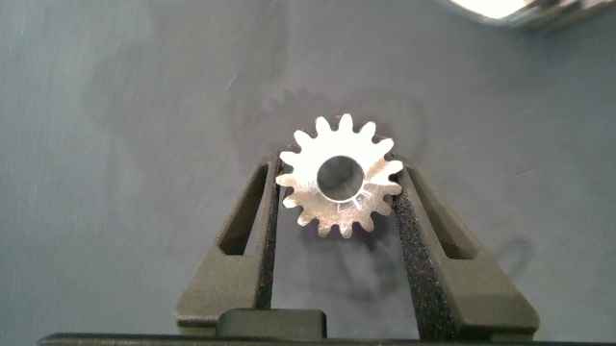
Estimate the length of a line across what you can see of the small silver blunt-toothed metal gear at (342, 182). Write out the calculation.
Physical size ≈ 3.7 cm
Opposite edges: (321, 117), (355, 222)
Size in pixels = √((355 − 321)² + (222 − 117)²) = 110 px
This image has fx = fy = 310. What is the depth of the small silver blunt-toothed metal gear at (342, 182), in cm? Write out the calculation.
Depth = focal length × physical size / size in pixels = 310 × 3.7 / 110 = 10.4 cm
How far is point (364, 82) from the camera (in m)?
0.16
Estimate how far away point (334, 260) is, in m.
0.17
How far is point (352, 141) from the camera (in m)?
0.10
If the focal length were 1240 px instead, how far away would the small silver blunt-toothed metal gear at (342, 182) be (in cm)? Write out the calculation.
Depth = focal length × physical size / size in pixels = 1240 × 3.7 / 110 = 41.7 cm
